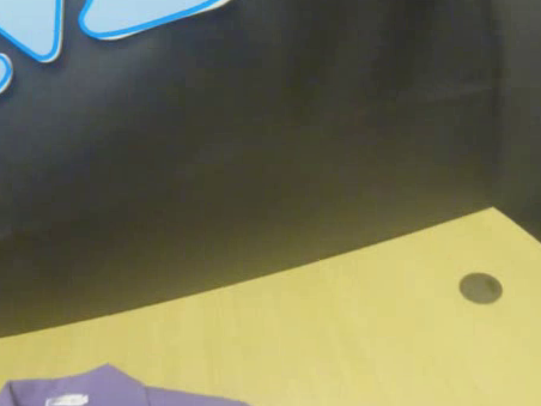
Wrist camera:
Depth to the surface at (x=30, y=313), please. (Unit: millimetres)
432 mm.
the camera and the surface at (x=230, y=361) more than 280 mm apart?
Yes.
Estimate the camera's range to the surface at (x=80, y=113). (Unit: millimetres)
339 mm.
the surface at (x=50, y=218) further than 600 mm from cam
No.
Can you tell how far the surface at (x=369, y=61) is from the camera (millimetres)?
381 mm.
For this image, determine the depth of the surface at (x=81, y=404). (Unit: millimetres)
312 mm.
